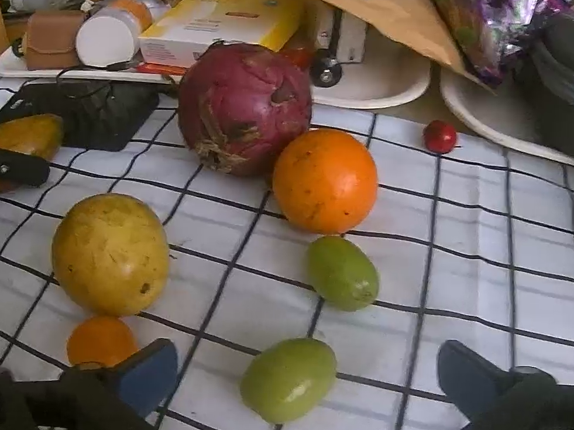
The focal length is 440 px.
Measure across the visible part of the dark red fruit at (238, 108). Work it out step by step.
True size ≈ 7.0 cm
Endpoints: (197, 154), (286, 57)
Apparent size = √((286 − 197)² + (154 − 57)²) = 132 px
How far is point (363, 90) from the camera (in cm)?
30.7
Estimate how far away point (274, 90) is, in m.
0.211
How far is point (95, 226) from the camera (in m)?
0.167
